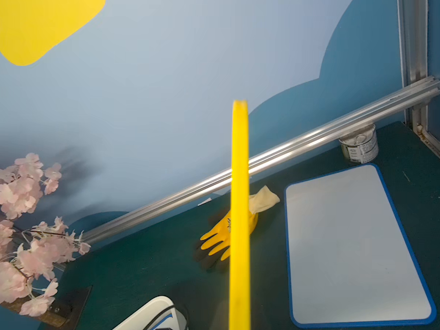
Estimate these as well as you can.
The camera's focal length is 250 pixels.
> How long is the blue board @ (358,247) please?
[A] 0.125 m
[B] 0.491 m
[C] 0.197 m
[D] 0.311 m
[D] 0.311 m
